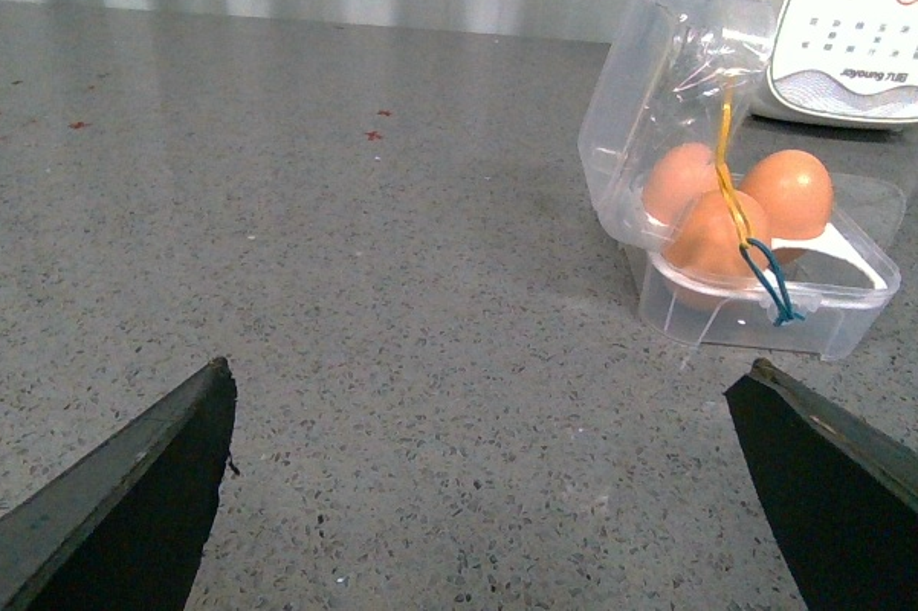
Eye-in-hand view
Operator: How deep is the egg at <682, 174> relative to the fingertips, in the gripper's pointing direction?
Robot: 5.2 inches or so.
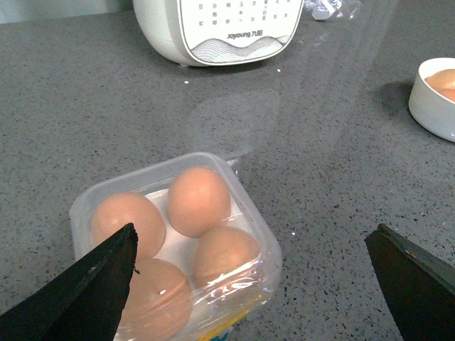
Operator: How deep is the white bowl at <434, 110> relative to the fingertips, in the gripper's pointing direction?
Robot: 8.2 inches or so.
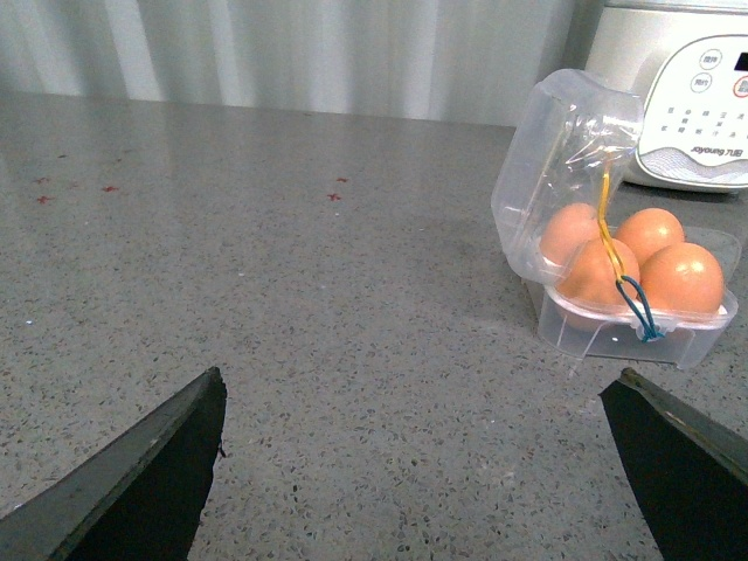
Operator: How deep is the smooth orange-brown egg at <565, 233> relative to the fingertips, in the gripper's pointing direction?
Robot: 5.2 inches or so.
